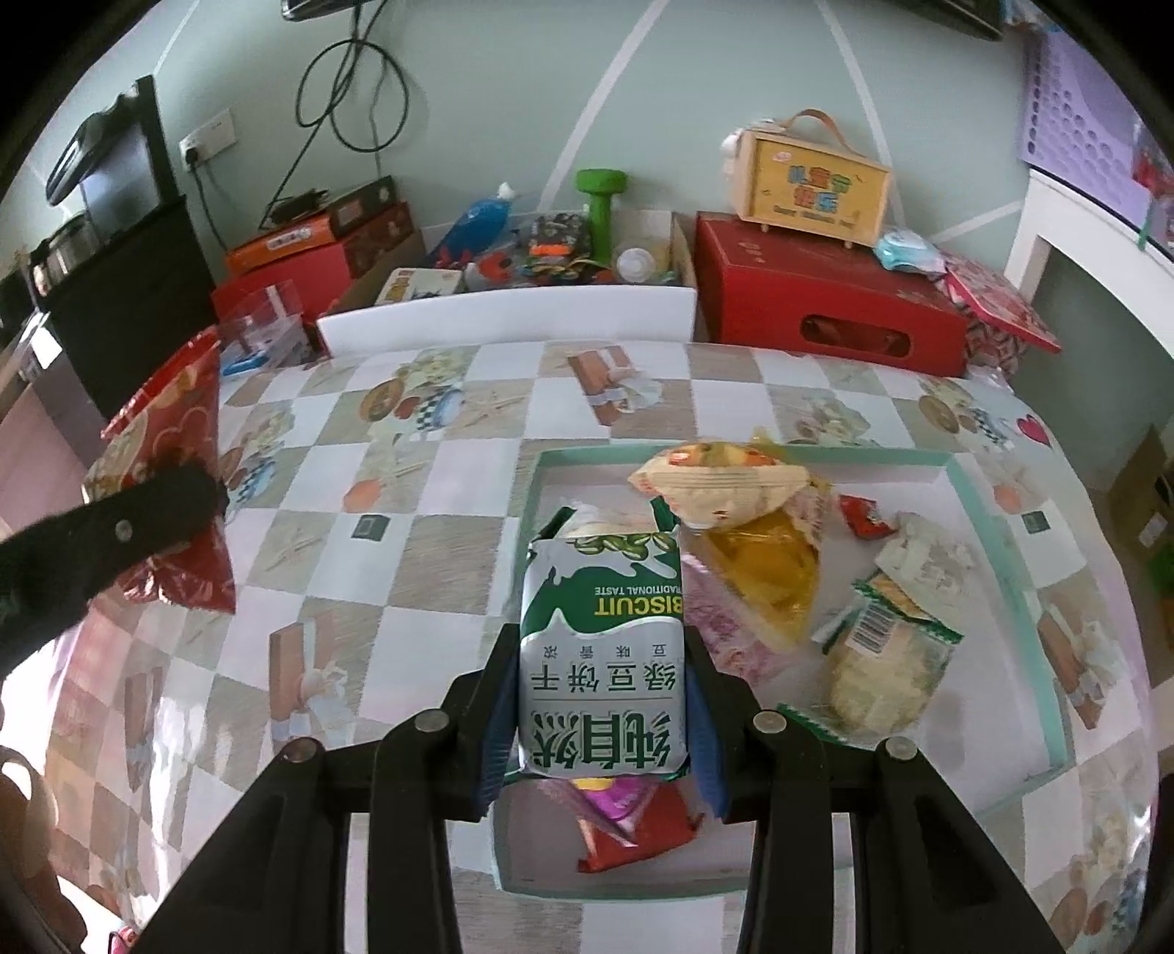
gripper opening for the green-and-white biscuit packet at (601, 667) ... 4 centimeters
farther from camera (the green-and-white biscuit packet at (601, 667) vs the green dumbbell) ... The green dumbbell
